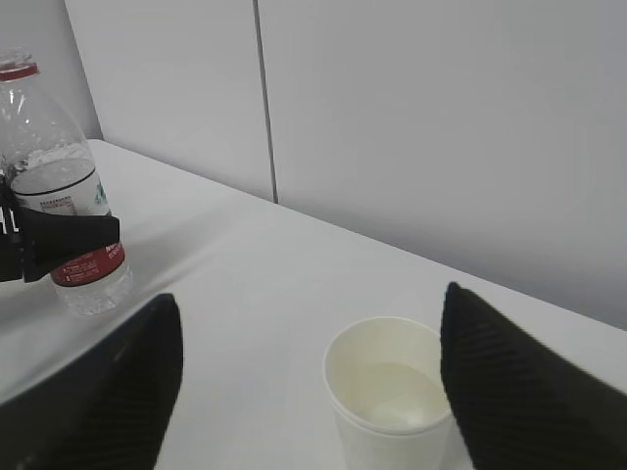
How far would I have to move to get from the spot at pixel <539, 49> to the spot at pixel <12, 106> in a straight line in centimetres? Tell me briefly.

Best guess: 38.4 cm.

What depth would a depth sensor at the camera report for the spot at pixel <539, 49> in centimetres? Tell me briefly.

35.6 cm or so.

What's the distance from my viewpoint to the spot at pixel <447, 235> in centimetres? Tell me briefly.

Looks like 48.1 cm.

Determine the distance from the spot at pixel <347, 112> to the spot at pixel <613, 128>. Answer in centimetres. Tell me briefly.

My estimate is 23.2 cm.

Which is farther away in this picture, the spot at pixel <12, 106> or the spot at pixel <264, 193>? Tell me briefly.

I think the spot at pixel <264, 193>.

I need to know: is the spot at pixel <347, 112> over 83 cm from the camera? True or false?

false

